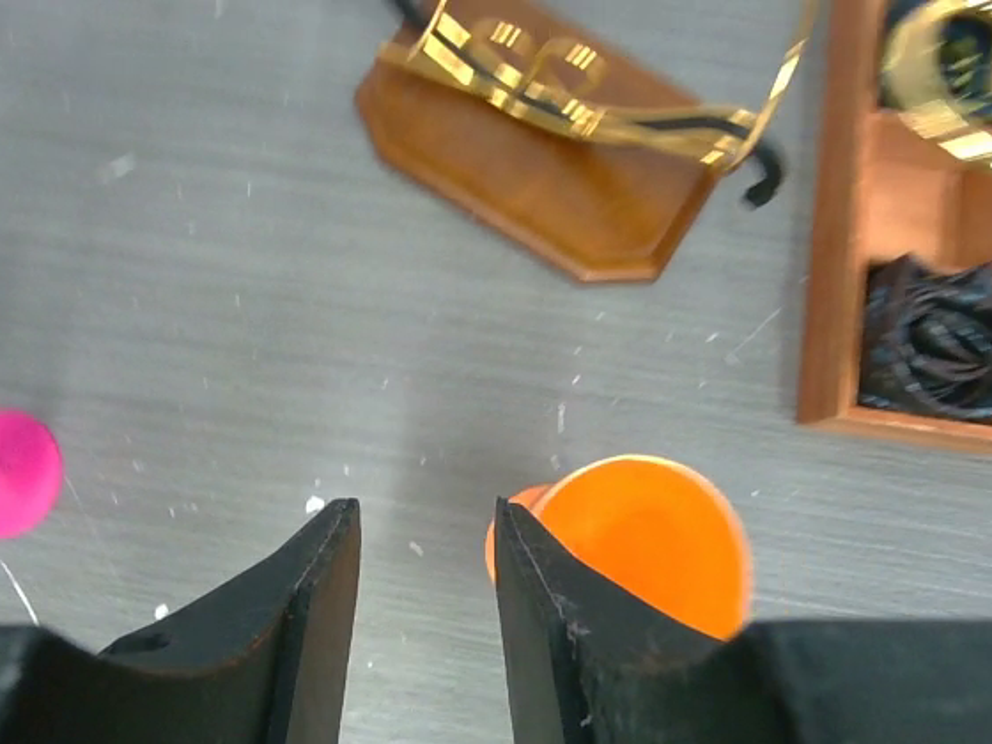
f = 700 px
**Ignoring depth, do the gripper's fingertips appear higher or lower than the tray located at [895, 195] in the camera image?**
lower

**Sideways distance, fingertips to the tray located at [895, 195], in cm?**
right by 28.6cm

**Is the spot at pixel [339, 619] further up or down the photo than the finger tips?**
down

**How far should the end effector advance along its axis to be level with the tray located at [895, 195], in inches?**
about 11.9in

